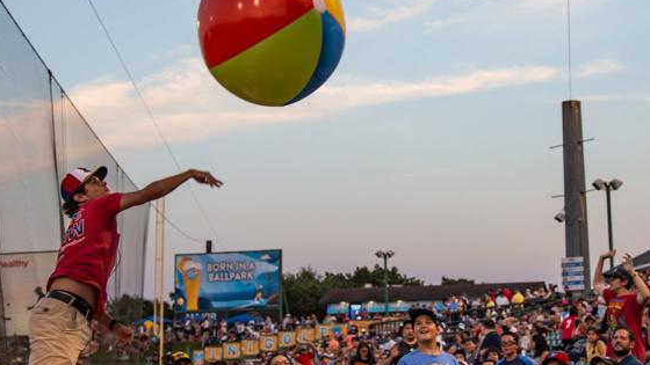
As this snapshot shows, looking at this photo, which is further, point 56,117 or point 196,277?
point 196,277

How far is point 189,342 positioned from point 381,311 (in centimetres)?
2864

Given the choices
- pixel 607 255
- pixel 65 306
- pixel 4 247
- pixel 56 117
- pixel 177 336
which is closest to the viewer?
pixel 65 306

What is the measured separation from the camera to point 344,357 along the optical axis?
21244 mm

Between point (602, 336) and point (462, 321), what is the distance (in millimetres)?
15452

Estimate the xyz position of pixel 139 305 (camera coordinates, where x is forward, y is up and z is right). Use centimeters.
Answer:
(1554, -184, -277)

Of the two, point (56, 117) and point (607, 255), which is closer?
point (56, 117)

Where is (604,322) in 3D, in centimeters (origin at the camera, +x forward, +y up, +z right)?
(1323, -182, 362)

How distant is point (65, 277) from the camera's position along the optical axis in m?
5.45

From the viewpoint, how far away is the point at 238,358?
109 ft

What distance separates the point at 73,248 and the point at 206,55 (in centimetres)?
161

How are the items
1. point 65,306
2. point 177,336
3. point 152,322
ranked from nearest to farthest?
point 65,306
point 152,322
point 177,336

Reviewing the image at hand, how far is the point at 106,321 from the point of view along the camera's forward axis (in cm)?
583

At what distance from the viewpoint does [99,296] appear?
556cm

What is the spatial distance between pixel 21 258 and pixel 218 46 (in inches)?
109

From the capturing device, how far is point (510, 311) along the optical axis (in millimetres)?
29402

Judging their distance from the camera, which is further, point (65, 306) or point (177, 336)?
point (177, 336)

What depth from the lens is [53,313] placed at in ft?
17.4

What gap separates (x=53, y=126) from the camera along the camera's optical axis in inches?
373

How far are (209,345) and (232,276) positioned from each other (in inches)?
329

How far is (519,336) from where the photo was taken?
18178mm

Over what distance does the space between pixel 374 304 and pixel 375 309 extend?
6.86 m

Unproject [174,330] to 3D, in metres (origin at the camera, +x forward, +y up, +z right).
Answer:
(42.40, -6.07, -6.14)
